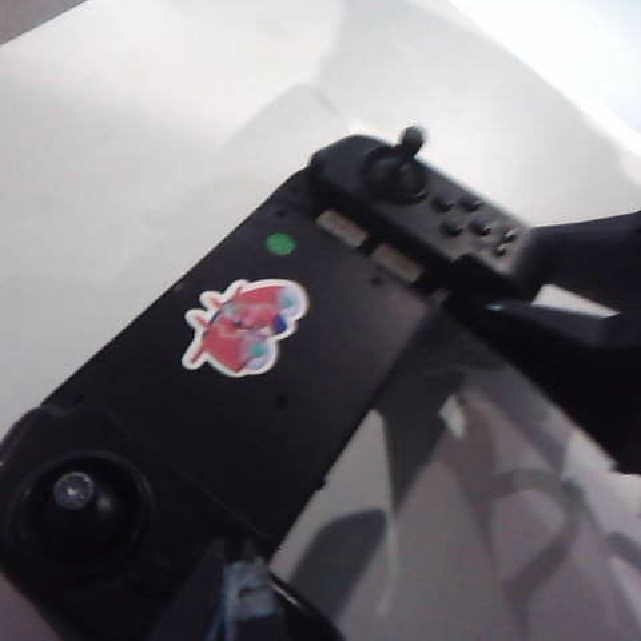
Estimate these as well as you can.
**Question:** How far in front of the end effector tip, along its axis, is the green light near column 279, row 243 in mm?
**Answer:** roughly 146 mm

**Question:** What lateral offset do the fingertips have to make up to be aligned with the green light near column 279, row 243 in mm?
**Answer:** 4 mm right

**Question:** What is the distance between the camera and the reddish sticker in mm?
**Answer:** roughly 203 mm

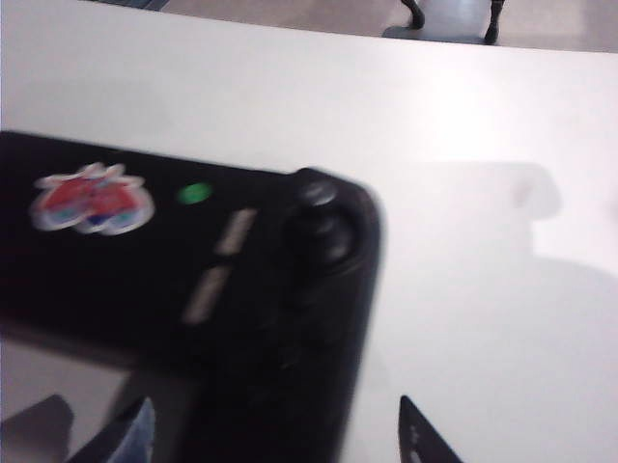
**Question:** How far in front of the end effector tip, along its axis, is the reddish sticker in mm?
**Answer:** roughly 86 mm

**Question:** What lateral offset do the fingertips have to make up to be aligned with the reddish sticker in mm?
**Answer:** 78 mm left

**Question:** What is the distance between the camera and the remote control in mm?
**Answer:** roughly 144 mm

